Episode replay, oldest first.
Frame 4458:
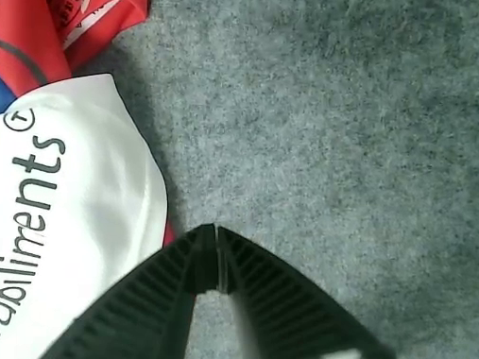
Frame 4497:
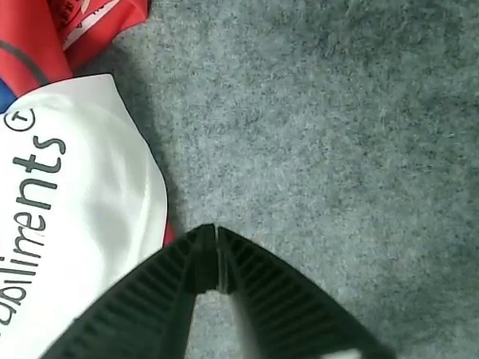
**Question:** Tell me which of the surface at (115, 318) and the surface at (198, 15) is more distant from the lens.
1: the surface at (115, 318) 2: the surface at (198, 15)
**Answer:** 2

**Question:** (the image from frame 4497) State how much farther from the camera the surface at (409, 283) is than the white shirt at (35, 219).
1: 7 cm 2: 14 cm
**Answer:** 1

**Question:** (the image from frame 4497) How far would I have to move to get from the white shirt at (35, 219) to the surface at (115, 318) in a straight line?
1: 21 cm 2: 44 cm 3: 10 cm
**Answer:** 3

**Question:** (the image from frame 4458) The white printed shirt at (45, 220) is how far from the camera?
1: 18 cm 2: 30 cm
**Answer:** 1

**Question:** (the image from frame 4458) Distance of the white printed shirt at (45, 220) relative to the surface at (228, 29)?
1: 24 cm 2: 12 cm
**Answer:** 2

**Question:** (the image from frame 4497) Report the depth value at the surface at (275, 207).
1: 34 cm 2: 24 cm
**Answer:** 2

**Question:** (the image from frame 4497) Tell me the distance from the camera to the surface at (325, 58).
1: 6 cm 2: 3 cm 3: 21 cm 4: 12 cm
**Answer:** 3

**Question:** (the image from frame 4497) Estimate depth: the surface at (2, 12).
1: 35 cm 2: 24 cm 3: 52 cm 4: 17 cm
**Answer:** 4

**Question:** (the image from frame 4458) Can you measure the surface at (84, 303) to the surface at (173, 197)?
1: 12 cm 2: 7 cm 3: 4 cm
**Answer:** 2

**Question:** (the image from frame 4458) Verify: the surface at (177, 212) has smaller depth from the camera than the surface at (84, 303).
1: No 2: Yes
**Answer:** 1

